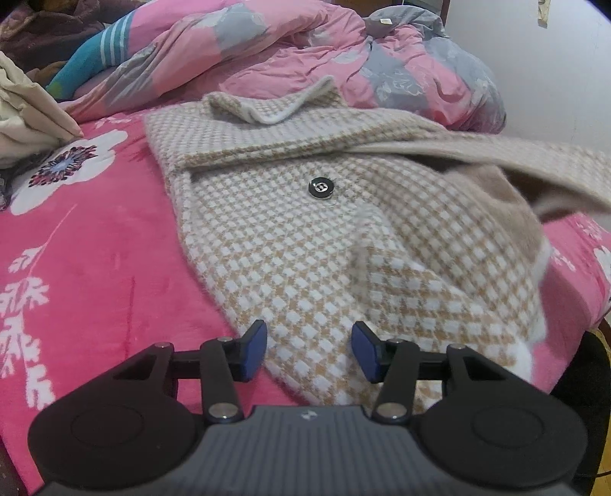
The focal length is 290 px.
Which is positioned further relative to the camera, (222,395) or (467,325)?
(467,325)

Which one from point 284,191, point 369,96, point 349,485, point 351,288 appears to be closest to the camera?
point 349,485

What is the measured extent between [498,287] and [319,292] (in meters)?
0.12

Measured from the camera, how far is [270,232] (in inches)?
9.05

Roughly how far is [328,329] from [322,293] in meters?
0.03

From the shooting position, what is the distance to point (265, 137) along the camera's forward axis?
32.2 centimetres

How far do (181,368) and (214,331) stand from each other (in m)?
0.09

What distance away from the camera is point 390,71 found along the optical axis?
58.4cm

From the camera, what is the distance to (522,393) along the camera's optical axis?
5.3cm

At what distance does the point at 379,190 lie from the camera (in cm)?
27.1

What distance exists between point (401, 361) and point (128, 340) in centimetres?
16.4

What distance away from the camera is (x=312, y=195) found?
285 mm

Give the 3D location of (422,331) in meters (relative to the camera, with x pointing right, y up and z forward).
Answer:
(0.068, -0.041, 0.149)

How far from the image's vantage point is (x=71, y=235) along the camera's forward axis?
213 mm

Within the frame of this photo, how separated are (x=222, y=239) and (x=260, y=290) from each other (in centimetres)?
6.1

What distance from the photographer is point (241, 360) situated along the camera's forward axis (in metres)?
0.10

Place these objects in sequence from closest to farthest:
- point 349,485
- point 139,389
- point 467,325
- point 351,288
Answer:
point 349,485 < point 139,389 < point 467,325 < point 351,288

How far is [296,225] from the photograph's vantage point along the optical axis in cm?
24.2

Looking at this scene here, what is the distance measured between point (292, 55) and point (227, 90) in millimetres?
196

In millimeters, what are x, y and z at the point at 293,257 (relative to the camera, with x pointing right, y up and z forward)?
(-7, 2, 211)

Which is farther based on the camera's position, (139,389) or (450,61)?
(450,61)

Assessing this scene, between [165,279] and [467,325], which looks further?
[165,279]

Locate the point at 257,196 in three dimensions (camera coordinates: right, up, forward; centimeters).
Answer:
(-4.5, 6.2, 26.7)
